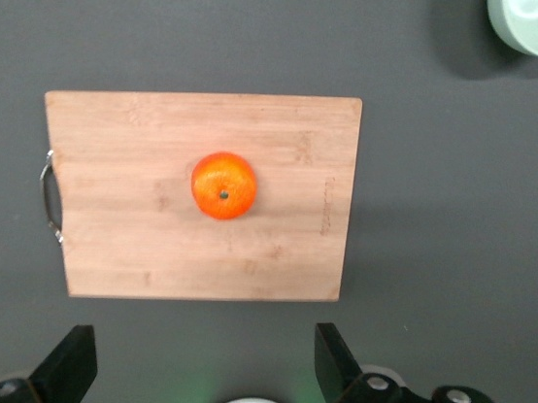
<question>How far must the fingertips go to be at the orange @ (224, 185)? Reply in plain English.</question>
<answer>roughly 21.6 centimetres</answer>
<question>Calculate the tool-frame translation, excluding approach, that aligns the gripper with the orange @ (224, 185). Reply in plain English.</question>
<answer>It's 0.5 centimetres right and 6.4 centimetres up.</answer>
